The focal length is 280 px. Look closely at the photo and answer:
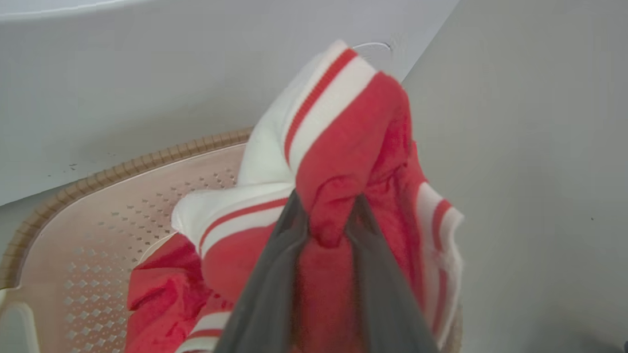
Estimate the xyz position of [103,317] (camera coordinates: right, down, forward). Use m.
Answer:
(-0.171, 0.115, 0.235)

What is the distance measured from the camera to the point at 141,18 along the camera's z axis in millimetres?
187

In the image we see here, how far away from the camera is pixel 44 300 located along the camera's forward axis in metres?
0.20

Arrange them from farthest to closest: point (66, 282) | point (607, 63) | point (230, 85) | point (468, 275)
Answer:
point (607, 63) → point (468, 275) → point (230, 85) → point (66, 282)

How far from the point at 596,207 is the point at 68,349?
2.175 ft

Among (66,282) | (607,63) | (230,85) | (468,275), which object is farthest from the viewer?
(607,63)

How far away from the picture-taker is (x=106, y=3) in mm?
171

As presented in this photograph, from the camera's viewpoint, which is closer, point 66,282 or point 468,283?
point 66,282

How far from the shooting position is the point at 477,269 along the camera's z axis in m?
0.37

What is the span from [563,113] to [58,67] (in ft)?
2.19

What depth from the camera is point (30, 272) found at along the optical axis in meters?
0.20

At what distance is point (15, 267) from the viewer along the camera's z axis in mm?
187

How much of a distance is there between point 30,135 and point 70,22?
138 mm

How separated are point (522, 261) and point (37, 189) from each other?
24.65 inches

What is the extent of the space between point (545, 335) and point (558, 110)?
370 millimetres

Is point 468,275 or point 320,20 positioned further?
point 468,275

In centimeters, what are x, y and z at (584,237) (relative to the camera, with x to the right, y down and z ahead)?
(41.4, 9.4, 39.6)

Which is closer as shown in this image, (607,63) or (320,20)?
(320,20)

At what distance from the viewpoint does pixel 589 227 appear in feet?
1.32

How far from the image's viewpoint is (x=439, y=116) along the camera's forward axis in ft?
1.45

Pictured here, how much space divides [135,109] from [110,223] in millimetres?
104

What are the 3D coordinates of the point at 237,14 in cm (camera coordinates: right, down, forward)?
(-5.6, -11.8, 20.9)

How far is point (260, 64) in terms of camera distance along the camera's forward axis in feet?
0.89
